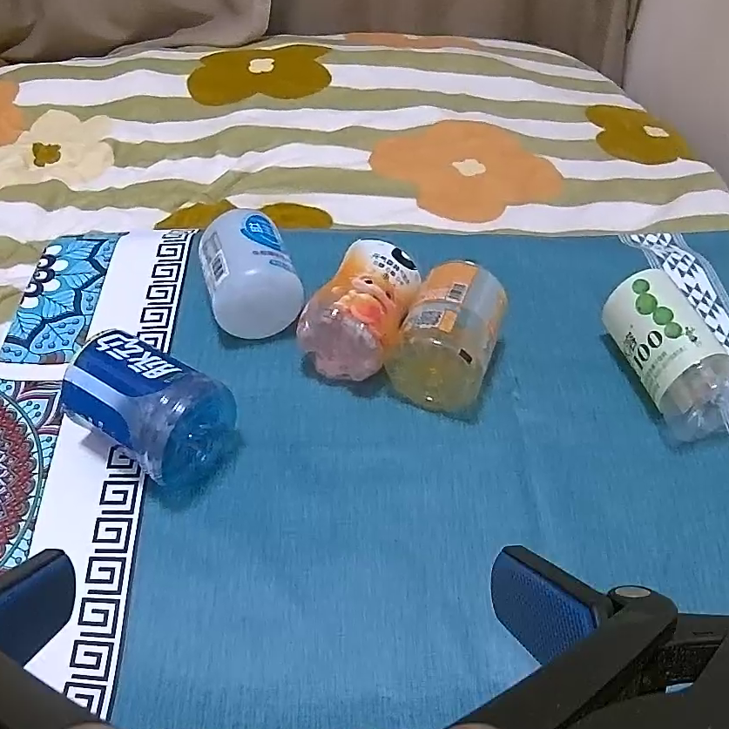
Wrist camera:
Which way, leftward or rightward in the camera's view, must the blue bottle at pixel [172, 416] be slid to knock into the yellow bottle at pixel [448, 338]?
[A] rightward
[B] leftward
Answer: [A]
If a robot sorting these two by position mixed up its rule and ordered them left-to-right instead of right-to-left, which comes first, the blue bottle at pixel [172, 416] or the yellow bottle at pixel [448, 338]?
[A] the yellow bottle
[B] the blue bottle
Answer: [B]
